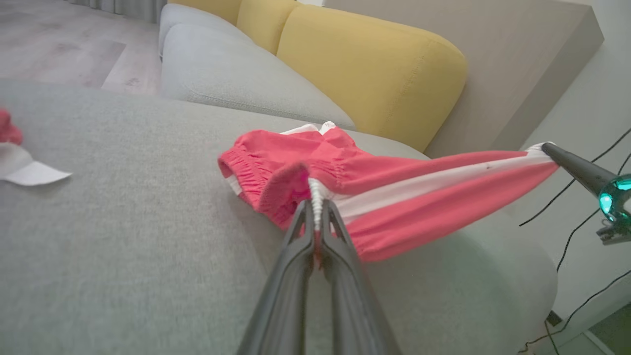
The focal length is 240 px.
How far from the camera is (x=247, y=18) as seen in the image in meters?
1.99

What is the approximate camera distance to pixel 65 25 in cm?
158.5

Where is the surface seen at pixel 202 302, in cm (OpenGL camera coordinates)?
(-7.1, -7.2, -15.0)

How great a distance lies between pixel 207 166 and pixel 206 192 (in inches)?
1.63

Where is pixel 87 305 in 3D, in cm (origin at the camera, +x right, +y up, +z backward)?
(-12.4, -6.4, -12.5)

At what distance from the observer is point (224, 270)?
0.17 m

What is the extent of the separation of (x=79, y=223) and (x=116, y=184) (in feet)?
0.14

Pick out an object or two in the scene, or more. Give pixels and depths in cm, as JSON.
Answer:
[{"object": "yellow backrest", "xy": [374, 74], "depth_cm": 82.8}]

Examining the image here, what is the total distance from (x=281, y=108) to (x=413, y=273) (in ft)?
1.82

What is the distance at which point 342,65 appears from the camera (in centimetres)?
97.3

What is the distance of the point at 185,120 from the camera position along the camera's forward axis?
31.2cm

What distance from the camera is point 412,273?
251 millimetres

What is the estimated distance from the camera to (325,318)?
0.18 m

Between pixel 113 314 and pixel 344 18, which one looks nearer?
pixel 113 314

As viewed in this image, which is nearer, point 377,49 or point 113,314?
point 113,314

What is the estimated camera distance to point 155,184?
0.666ft

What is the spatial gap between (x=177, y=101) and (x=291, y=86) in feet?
1.71

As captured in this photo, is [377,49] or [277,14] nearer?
[377,49]
